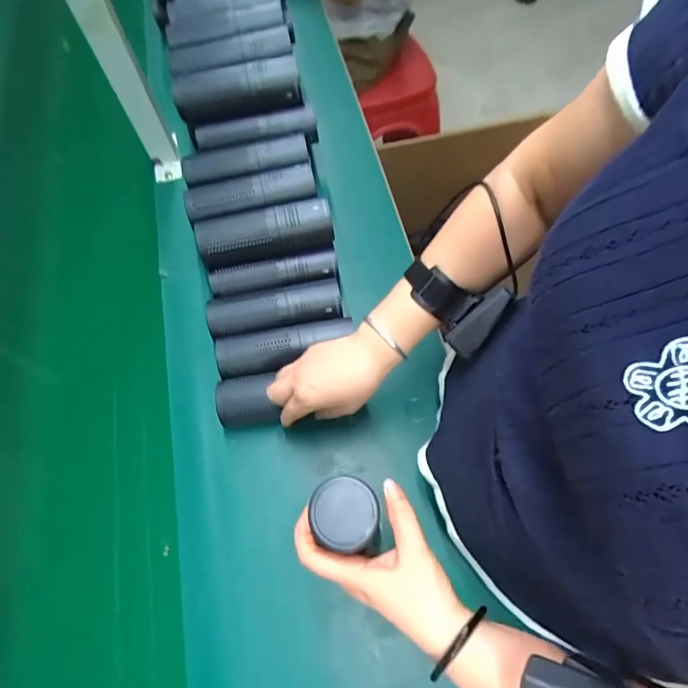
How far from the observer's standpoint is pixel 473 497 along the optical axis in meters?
0.36

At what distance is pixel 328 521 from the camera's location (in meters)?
0.34

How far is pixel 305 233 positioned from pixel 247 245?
0.07m

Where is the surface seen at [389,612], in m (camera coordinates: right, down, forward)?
(0.032, 0.192, 0.326)

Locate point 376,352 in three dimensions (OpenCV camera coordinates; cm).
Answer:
(3.0, 0.8, 42.5)

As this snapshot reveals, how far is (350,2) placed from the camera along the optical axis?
996 millimetres

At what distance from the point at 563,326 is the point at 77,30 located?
0.65m

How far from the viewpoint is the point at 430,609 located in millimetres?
318

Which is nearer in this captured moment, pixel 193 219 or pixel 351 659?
pixel 351 659

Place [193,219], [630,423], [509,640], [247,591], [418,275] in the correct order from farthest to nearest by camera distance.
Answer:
[193,219] > [247,591] > [418,275] > [509,640] > [630,423]

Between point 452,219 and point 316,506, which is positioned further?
point 452,219

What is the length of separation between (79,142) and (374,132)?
0.77 m

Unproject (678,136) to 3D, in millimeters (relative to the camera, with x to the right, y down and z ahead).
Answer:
(137, -85, 187)

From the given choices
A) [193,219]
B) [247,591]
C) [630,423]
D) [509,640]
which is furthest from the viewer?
[193,219]

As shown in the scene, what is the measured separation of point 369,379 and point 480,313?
11.8 centimetres

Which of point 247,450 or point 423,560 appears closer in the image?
point 423,560

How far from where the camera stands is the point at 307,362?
1.494ft

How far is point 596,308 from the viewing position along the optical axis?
0.652 ft

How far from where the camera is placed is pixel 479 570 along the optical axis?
409mm

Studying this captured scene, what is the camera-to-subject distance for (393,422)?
1.763 feet

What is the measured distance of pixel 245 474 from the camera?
506 mm

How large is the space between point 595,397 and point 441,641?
0.22 m

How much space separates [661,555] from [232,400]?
41.6cm
